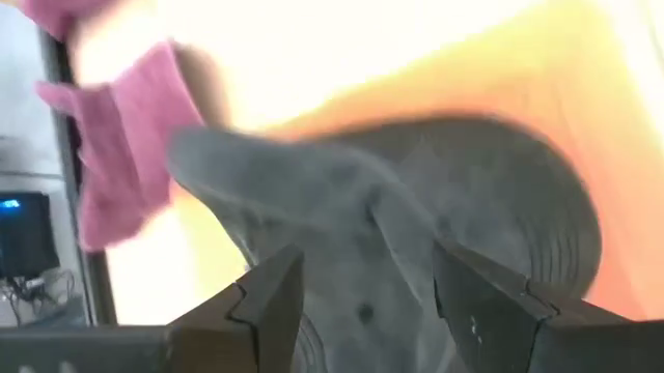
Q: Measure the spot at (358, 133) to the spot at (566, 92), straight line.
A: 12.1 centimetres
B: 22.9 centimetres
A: A: 12.1 centimetres
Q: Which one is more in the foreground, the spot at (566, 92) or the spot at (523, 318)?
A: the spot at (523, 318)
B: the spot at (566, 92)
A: A: the spot at (523, 318)
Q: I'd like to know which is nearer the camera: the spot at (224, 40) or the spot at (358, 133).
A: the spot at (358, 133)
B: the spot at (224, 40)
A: A: the spot at (358, 133)
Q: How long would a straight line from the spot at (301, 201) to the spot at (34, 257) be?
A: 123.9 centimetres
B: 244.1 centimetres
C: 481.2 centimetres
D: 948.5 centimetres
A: B: 244.1 centimetres
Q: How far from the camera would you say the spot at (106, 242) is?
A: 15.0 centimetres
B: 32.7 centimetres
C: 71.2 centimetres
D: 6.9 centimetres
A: B: 32.7 centimetres
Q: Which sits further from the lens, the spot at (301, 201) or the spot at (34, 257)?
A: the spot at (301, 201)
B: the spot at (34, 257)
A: B: the spot at (34, 257)
